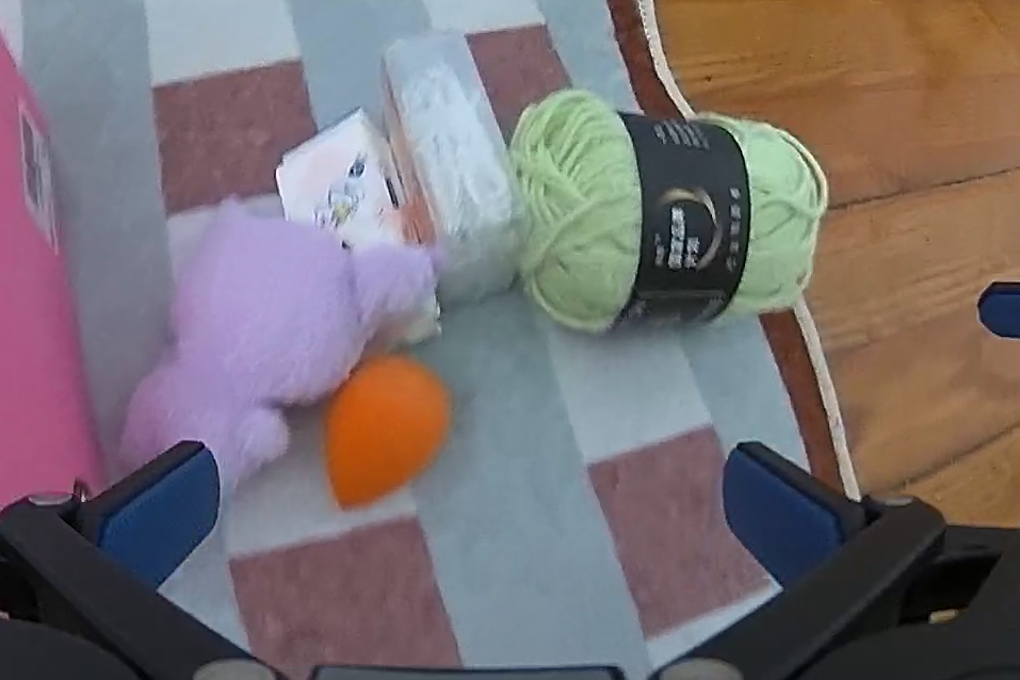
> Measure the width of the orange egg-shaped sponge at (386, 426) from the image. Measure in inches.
My estimate is 2 inches.
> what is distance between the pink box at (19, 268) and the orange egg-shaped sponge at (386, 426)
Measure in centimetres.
Looks like 13 centimetres.
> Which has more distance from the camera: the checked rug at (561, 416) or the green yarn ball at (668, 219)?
I think the checked rug.
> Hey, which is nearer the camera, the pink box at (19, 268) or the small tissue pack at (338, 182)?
The pink box is nearer.
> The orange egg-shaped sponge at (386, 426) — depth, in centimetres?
25 centimetres or so.
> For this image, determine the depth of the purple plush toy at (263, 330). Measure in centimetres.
Looks like 24 centimetres.
